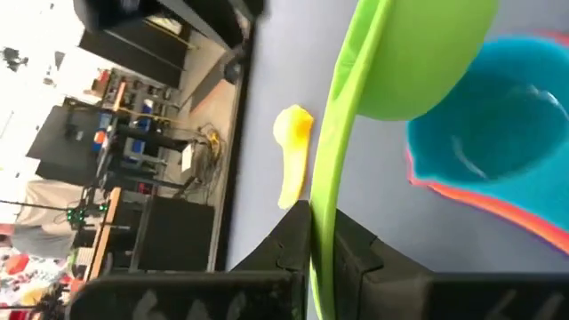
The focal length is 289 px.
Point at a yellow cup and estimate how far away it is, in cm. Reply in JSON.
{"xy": [289, 152], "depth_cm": 35.0}
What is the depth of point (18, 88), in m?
4.22
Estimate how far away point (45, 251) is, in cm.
288.8
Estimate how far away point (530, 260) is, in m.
0.14
